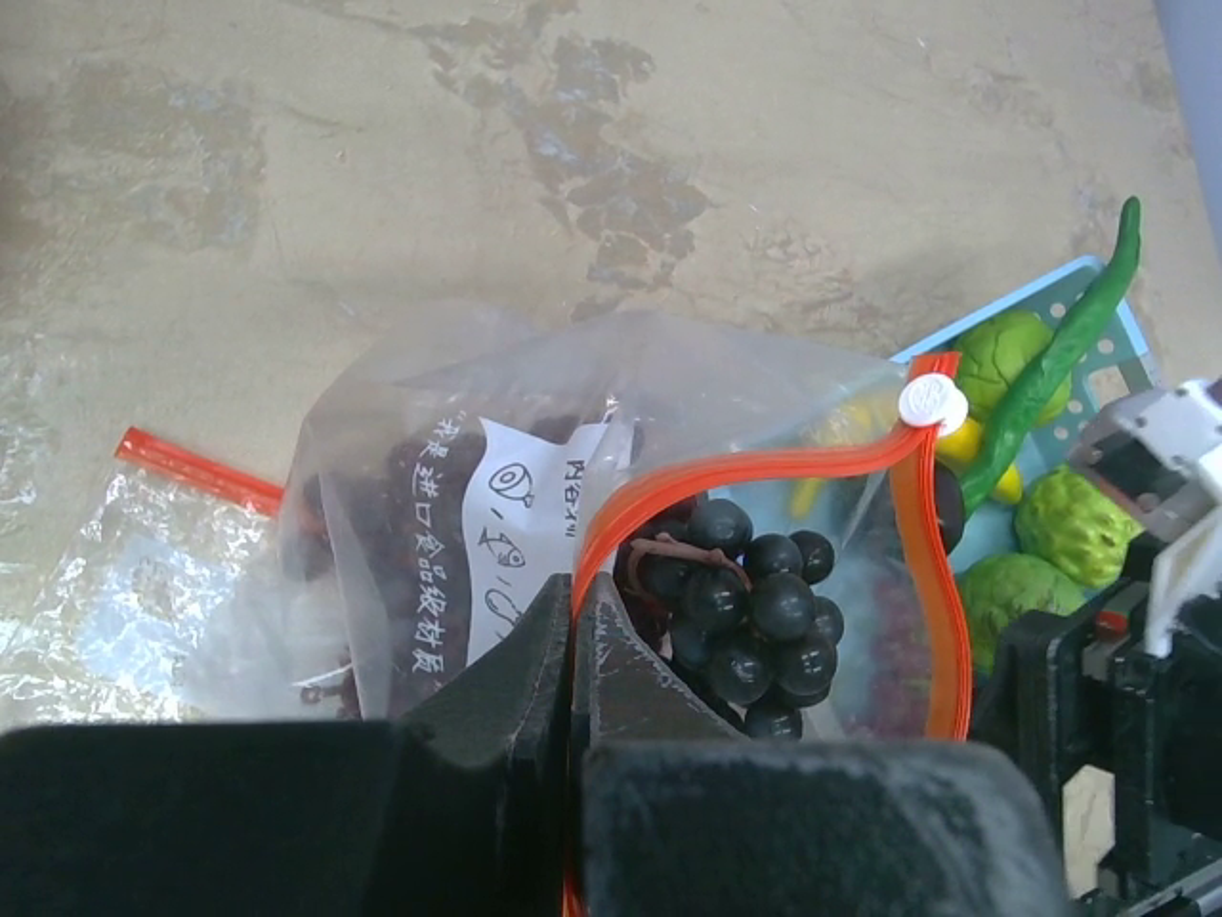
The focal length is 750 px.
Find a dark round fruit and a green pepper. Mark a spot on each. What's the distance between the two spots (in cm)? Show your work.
Dark round fruit: at (783, 600), depth ≈ 19.6 cm
Green pepper: at (1089, 316), depth ≈ 38.2 cm
Offset in the image plane ≈ 23.0 cm
Depth offset = 38.2 − 19.6 = 18.6 cm
Straight-line distance = √(offset in the image plane² + depth offset²) = √(23.0² + 18.6²) = 29.6 cm
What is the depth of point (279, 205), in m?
0.326
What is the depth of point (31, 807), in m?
0.030
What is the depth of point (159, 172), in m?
0.310
